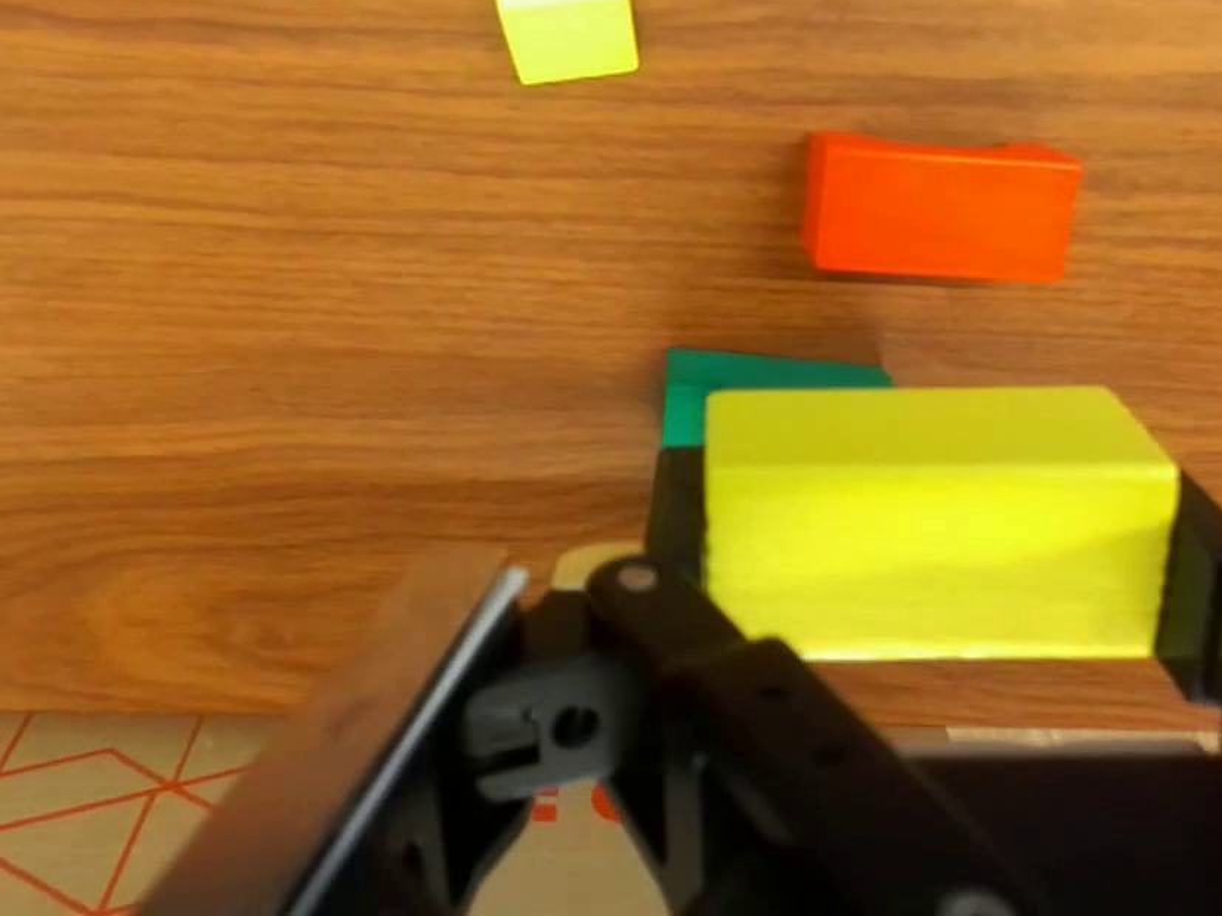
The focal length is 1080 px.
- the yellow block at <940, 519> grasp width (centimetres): 3.8
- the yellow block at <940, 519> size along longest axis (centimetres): 6.2
